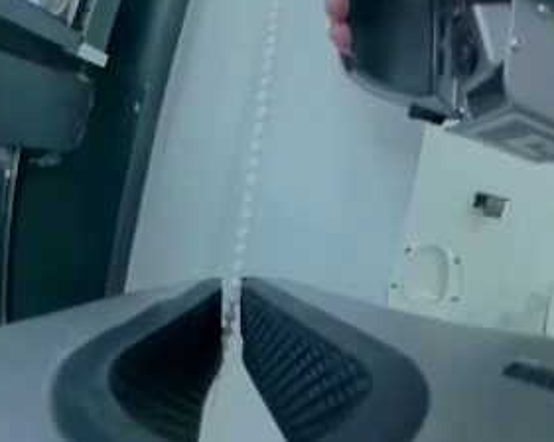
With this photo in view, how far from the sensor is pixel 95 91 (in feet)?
0.685

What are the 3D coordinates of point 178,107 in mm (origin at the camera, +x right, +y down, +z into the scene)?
(-88, -100, 242)

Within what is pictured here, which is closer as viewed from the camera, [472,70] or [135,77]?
[472,70]

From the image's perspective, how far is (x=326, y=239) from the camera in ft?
0.843

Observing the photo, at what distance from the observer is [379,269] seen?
0.855ft

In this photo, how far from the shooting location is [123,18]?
0.193 metres

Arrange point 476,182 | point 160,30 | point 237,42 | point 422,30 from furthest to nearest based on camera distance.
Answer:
1. point 476,182
2. point 237,42
3. point 160,30
4. point 422,30

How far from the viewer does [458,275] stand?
1638 millimetres

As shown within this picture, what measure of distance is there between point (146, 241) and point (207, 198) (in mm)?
76

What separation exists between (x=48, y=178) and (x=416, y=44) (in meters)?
0.311

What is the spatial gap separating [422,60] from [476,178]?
1967mm

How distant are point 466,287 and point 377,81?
2.059 m

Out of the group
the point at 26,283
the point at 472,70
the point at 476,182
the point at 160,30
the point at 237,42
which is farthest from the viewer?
the point at 476,182

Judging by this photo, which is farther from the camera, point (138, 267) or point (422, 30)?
point (138, 267)

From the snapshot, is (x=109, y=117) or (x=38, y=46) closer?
(x=38, y=46)

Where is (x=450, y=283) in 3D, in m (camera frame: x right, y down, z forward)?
(0.966, 0.382, 1.639)

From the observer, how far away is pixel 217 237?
0.265 meters

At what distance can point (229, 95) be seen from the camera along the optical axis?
0.778ft

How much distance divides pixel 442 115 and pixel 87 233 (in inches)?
11.21

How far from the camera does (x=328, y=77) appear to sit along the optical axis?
0.746 ft

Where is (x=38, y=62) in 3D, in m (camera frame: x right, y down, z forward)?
(-0.164, -0.101, 0.144)

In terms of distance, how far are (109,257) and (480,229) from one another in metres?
2.052

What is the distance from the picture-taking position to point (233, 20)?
221 mm
